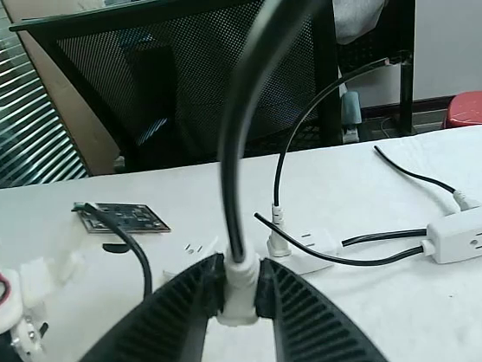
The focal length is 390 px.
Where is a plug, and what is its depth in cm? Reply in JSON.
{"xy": [237, 301], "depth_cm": 12.5}
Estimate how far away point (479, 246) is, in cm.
28.1
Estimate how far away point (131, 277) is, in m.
0.335
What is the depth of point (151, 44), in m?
0.601
